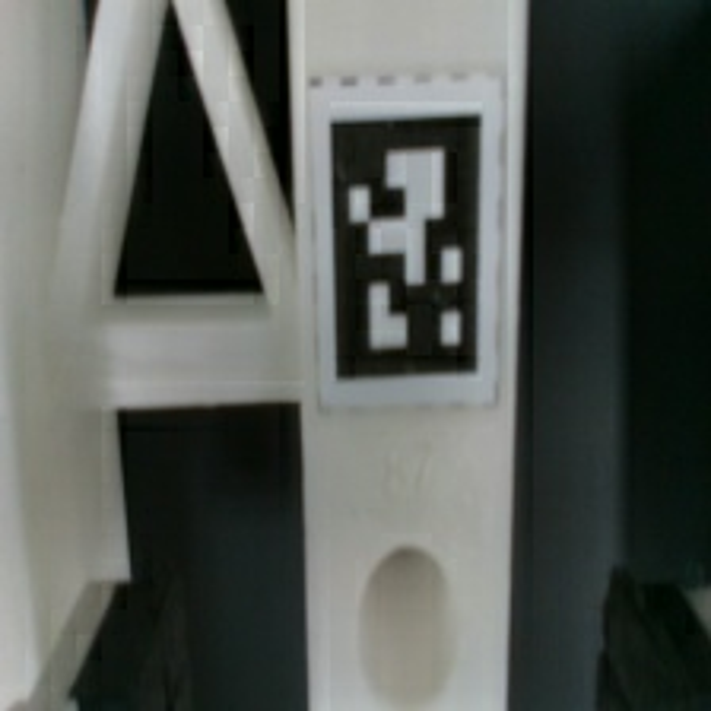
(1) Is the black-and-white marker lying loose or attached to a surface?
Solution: It is attached flat to a white surface.
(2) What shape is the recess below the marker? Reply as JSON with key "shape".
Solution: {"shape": "oval"}
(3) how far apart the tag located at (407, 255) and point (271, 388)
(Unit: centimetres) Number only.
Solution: 2.5
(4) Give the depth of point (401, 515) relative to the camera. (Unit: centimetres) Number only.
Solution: 7.3
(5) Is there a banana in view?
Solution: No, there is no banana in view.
